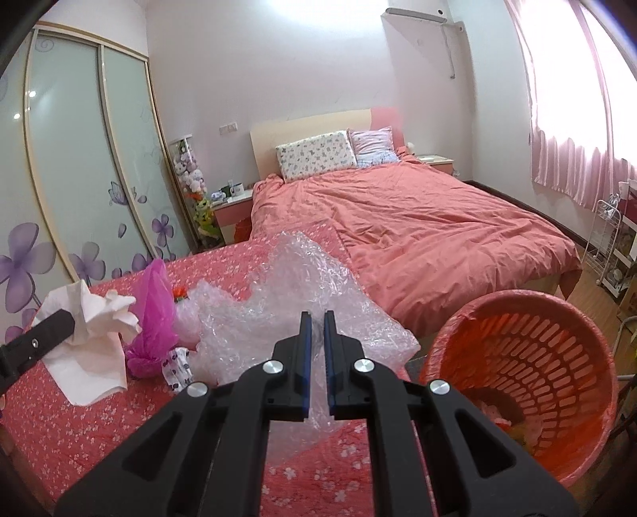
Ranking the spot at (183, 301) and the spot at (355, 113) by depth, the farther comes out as the spot at (355, 113).
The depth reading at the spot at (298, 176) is 2.03 m.
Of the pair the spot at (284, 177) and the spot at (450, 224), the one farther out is the spot at (284, 177).
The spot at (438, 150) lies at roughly 2.40 m from the camera.
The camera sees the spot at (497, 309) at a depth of 0.26 m.
